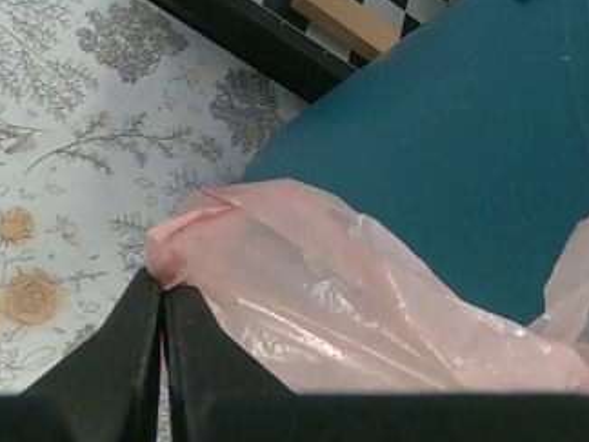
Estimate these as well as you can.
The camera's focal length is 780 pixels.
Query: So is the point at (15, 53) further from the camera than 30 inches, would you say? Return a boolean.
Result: False
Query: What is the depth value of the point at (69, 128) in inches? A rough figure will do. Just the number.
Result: 17
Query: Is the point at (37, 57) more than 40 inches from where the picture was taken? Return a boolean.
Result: False
